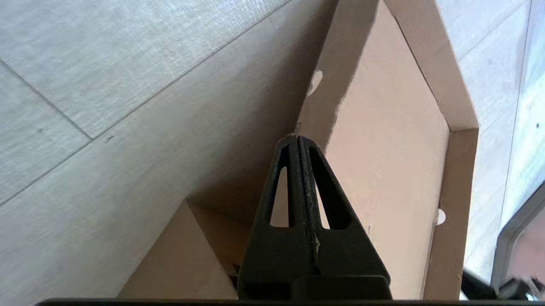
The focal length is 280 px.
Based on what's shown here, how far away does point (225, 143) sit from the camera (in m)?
0.271

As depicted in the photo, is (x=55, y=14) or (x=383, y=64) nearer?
(x=55, y=14)

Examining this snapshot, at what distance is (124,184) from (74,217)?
0.160 ft

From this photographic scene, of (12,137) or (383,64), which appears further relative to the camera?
(383,64)

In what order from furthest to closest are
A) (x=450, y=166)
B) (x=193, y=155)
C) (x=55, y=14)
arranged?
(x=450, y=166), (x=193, y=155), (x=55, y=14)

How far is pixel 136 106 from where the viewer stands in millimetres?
232

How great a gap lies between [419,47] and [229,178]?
0.260m

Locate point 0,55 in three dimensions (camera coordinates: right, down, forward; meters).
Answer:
(-0.181, -0.067, 0.182)

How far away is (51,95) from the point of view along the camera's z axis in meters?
0.203

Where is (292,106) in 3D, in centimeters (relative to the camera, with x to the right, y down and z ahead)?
(2.2, -5.4, 29.2)

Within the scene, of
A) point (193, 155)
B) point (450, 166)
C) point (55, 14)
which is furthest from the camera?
point (450, 166)

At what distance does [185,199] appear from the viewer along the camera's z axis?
27.0cm

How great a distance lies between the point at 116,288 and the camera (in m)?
0.266

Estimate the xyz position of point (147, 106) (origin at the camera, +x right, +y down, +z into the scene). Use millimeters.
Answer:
(-107, -43, 236)

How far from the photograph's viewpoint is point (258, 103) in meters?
0.274

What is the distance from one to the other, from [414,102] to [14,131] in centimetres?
38.7

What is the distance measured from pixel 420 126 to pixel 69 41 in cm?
36.7

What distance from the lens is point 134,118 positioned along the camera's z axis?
0.234 metres

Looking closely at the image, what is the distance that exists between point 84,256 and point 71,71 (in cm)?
16.4

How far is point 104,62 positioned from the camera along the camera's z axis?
21.1 cm

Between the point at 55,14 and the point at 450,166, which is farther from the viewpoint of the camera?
the point at 450,166

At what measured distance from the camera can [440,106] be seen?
1.221 ft

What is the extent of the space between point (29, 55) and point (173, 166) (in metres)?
0.130
